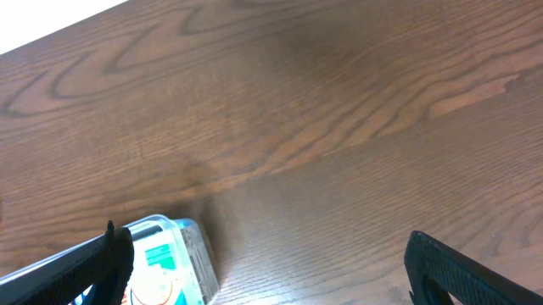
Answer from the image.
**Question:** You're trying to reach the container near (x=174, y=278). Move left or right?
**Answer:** Left

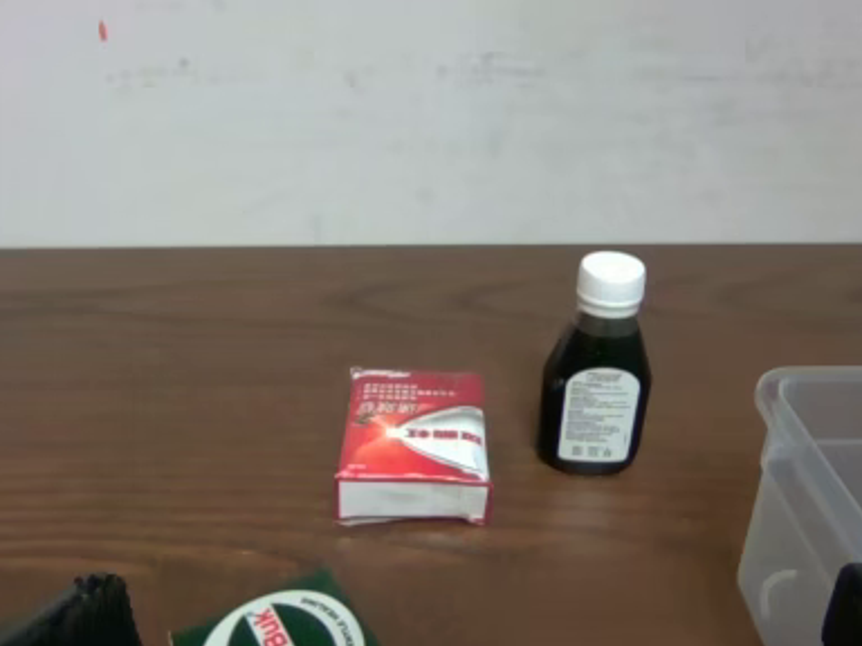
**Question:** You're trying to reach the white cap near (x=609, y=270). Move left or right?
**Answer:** Right

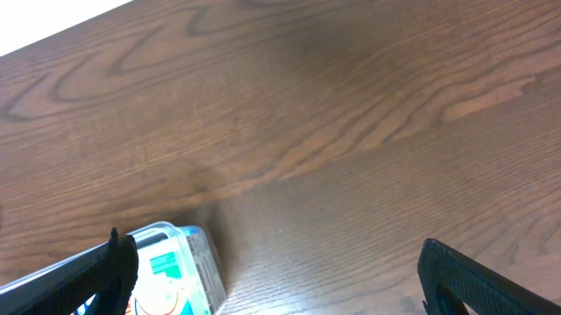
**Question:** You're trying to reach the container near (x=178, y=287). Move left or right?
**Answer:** Left

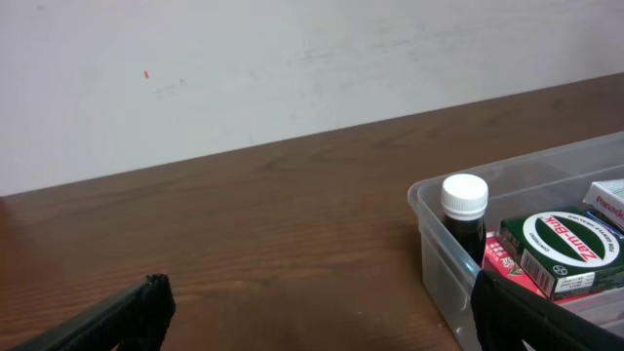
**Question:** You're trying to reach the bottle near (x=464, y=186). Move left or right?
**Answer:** Right

